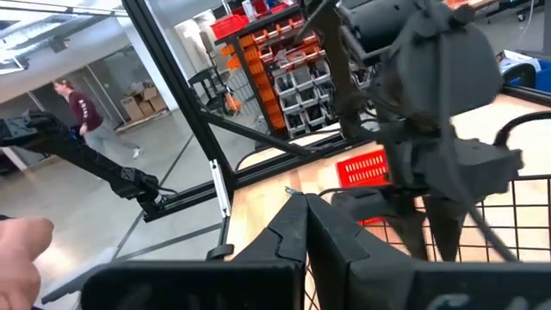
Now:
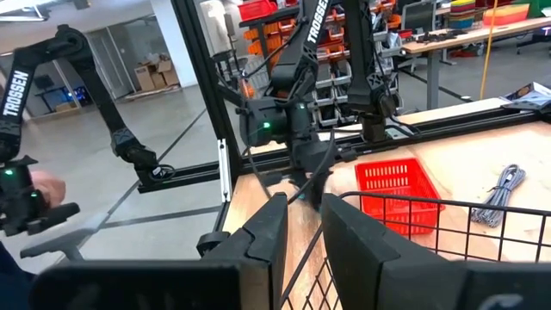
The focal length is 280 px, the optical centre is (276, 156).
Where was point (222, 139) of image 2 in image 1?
[213, 160]
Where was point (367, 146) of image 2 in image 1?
[347, 143]
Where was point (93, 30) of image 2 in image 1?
[74, 71]
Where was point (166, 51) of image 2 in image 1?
[149, 78]
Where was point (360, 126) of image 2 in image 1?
[338, 125]
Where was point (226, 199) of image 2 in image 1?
[226, 214]
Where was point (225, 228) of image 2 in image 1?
[228, 241]
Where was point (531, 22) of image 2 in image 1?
out of view
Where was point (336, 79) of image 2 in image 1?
[316, 79]
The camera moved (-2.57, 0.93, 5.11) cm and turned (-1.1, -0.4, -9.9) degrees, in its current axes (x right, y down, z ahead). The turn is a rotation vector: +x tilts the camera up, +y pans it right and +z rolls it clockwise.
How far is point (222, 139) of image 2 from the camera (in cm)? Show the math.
Match in image 1: (213, 160)
Lens distortion: small
With the camera's turn undone = (213, 160) rotated by (1.1, 0.4, 9.9) degrees = (216, 144)
Disparity in x = 216 − 222 = -6 px, too small to triangulate
Estimated depth ≈ 67.0 cm
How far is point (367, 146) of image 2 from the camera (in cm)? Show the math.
Match in image 1: (347, 143)
Lens distortion: small
With the camera's turn undone = (347, 143) rotated by (1.1, 0.4, 9.9) degrees = (351, 150)
Disparity in x = 351 − 367 = -16 px
Pixels from centre = 351 − 276 = 75 px
Depth = (focal length × move right − pixels from centre × move ahead) / disparity = (280 × (-2.57) − 75 × 5.11) / (-16) = (-719.6 − 383.25) / (-16) = -1102.85 / (-16) = 68.9 cm
